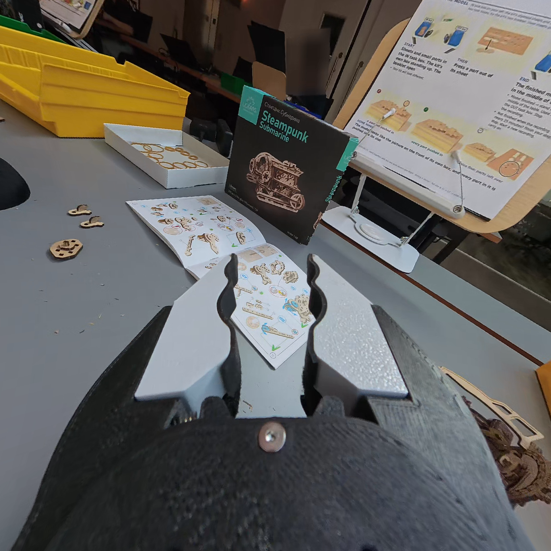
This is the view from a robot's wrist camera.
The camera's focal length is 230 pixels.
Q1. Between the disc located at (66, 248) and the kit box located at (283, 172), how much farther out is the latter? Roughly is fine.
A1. Depth difference is 0.14 m.

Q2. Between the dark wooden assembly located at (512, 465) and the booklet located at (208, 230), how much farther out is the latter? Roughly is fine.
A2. Depth difference is 0.16 m.

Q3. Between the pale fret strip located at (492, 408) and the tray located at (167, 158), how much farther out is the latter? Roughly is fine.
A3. Depth difference is 0.29 m.

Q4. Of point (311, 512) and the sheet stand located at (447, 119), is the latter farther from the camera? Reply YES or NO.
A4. YES.

